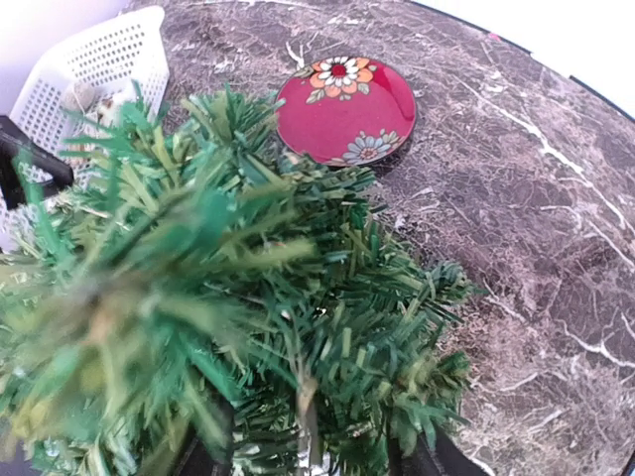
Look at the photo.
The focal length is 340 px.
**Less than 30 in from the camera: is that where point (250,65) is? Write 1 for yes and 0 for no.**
1

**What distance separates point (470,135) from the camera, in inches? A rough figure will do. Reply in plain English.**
Point (470,135) appears at a camera distance of 13 in.

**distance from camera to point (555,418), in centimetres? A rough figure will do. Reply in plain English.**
In this image, the depth of point (555,418) is roughly 24 cm.

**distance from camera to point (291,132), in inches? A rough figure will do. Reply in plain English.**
The camera is separated from point (291,132) by 14 in.

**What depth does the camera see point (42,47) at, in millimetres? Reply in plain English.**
Point (42,47) lies at roughly 477 mm from the camera.

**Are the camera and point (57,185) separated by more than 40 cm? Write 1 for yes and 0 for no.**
0

